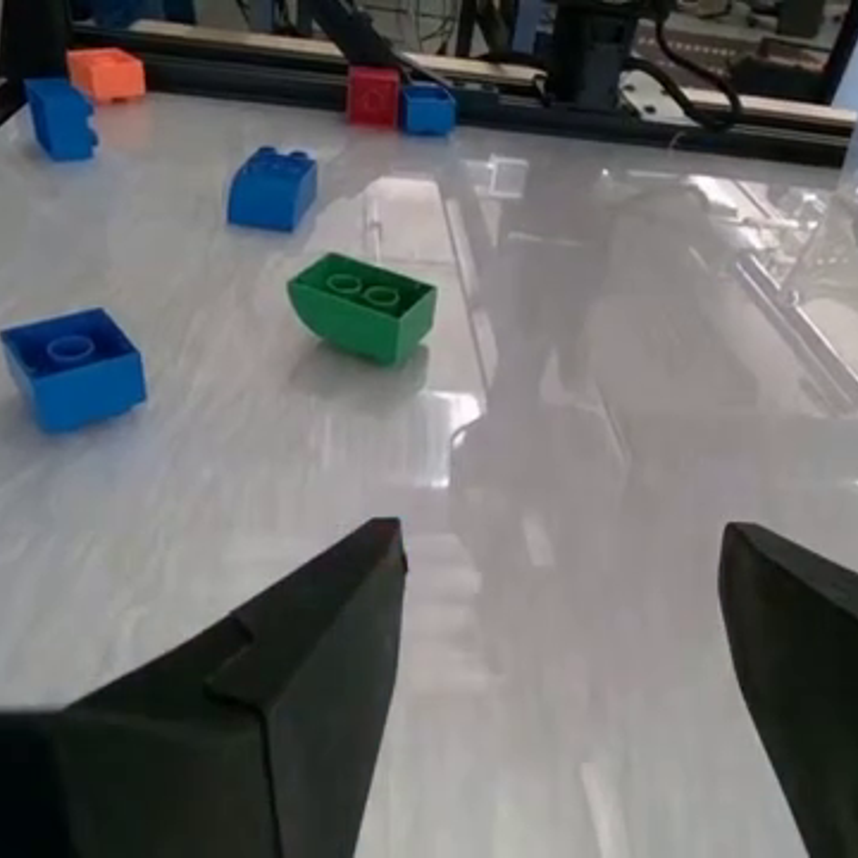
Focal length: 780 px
<question>With y pointing up, when moving the mouse from the green block located at (363, 308) to the hollow-side-up blue block located at (56, 103), is the vertical offset positive or negative?</question>
<answer>positive</answer>
<question>In a list sorted by decreasing x-coordinate, would an object exactly at the image centre come after or before the hollow-side-up blue block located at (56, 103)?</question>
<answer>before</answer>
<question>To push the green block located at (363, 308) closer to the hollow-side-up blue block located at (56, 103), which way in the camera image should the gripper shove it, right or left?</question>
<answer>left</answer>
